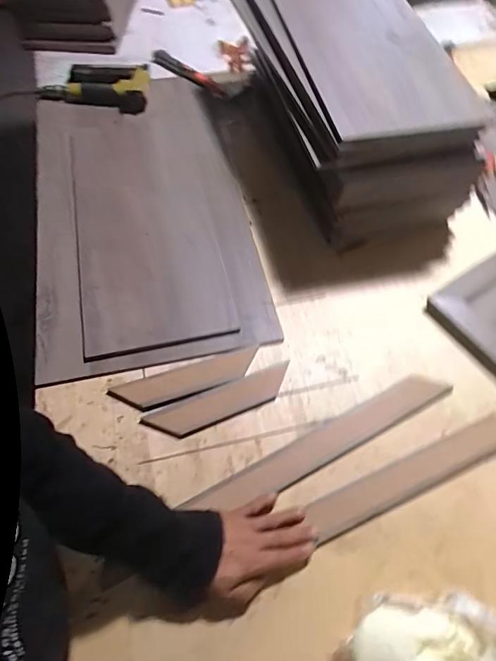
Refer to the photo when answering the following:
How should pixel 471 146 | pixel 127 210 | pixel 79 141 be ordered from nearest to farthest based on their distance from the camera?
pixel 471 146
pixel 127 210
pixel 79 141

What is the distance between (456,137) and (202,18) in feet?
2.31

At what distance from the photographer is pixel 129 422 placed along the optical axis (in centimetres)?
61.3

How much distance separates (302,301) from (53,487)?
0.46m

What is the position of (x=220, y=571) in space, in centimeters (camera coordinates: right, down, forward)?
(-2.9, 26.2, 48.7)

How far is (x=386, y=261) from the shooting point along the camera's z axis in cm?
80.6

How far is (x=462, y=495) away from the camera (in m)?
0.58

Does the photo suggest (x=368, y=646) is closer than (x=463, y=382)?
Yes

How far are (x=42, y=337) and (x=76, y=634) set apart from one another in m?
0.39

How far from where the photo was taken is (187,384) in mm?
635

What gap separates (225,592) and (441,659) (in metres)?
0.22

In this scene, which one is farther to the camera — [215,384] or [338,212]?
[338,212]

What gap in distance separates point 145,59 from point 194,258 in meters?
0.53

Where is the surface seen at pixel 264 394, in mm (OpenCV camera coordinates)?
(23, 90, 633)

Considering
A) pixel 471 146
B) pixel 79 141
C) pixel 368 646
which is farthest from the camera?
pixel 79 141

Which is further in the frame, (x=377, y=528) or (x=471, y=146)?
(x=471, y=146)

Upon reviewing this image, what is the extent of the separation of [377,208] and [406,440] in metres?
0.36

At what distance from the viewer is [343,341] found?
68.6 cm

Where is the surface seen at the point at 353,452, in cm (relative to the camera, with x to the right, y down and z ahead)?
(14.0, 16.3, 59.7)

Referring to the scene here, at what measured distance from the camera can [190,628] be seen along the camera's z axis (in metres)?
0.50

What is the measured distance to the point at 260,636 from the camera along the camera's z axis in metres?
0.50

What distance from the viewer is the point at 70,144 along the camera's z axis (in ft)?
2.92

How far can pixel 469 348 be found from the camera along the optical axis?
26.94 inches
